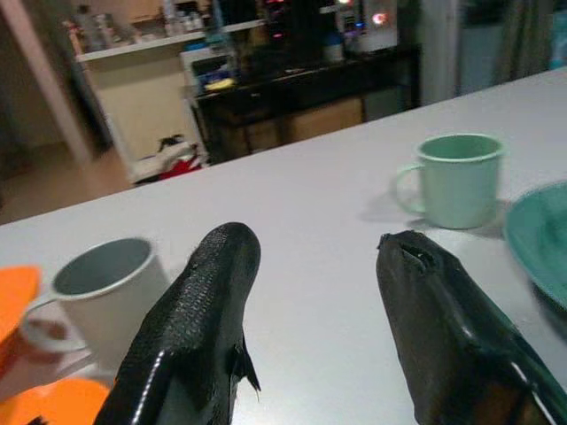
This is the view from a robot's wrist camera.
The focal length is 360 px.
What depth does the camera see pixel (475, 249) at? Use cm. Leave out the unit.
33.5

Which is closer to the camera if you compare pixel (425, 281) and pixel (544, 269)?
pixel (425, 281)

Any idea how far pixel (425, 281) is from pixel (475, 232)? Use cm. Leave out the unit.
32.8

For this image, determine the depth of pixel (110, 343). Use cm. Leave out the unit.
26.1

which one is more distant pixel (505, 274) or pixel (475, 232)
pixel (475, 232)

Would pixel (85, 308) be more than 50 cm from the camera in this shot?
no

